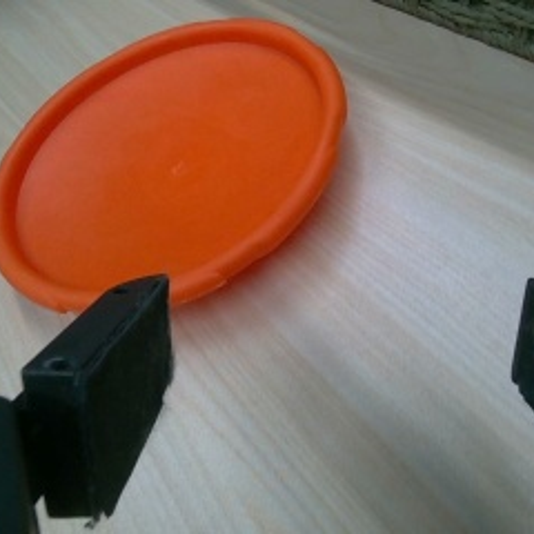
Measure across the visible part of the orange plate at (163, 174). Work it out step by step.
True size ≈ 14.4 cm
Edges: (5, 277), (329, 61)
Size in the image = √((329 − 5)² + (277 − 61)²) = 389 px
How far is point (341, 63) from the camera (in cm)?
21.6
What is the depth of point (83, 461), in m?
0.064
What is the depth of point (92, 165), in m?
0.209
